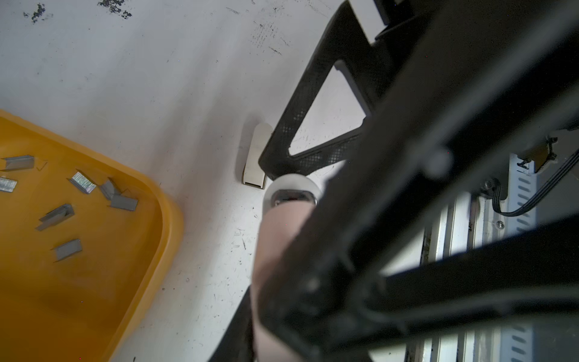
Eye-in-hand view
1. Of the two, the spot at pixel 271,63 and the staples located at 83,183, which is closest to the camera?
The staples located at 83,183.
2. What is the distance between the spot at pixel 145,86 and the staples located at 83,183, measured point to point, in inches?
5.1 in.
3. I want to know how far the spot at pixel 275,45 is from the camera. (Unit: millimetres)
293 mm.
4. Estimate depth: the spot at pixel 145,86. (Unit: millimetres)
261 mm.
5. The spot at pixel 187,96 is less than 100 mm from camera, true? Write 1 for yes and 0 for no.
0
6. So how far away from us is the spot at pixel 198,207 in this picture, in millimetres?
236 mm.
